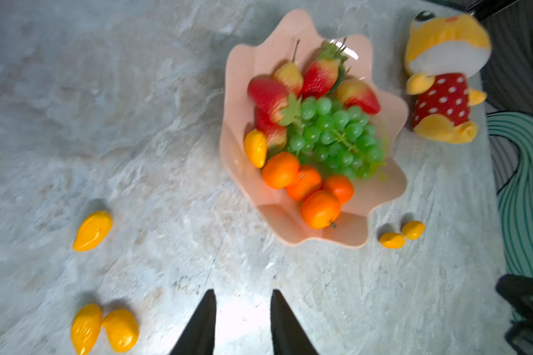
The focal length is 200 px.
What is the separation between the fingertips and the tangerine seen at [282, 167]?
That's about 145mm.
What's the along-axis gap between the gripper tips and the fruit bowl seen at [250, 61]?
Approx. 190mm.
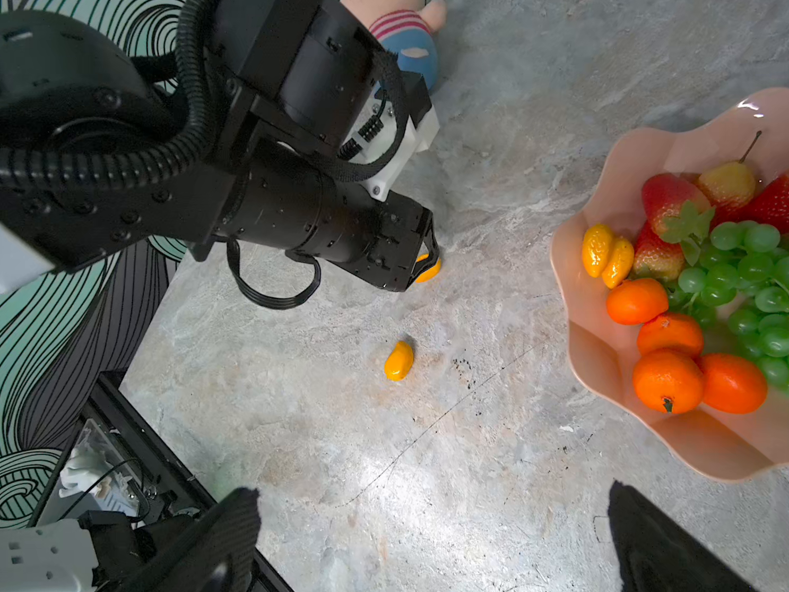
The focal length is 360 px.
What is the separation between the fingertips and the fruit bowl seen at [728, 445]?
That's about 250mm.
